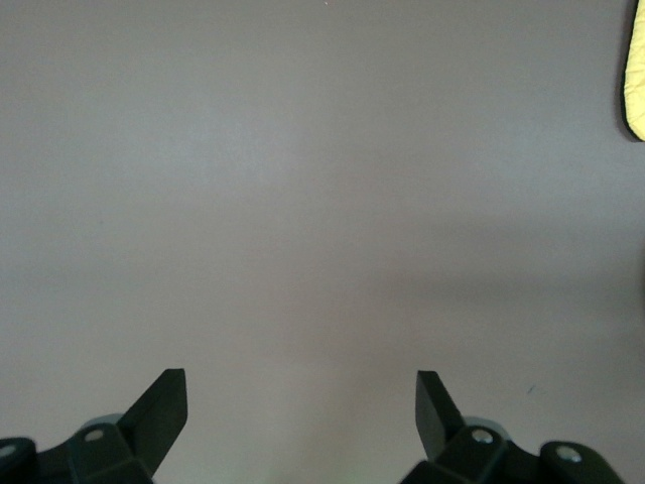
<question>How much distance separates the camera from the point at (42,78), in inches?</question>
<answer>About 23.4 in from the camera.</answer>
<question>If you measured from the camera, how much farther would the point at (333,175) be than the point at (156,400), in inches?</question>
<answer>18.5 in farther.</answer>
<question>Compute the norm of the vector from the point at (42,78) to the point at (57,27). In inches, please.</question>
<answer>Looks like 3.1 in.</answer>
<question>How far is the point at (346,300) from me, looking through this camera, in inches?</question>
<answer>24.7 in.</answer>
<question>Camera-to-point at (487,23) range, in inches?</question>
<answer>Somewhere near 21.8 in.</answer>
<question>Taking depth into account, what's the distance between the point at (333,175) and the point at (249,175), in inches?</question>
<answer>Approximately 5.1 in.</answer>
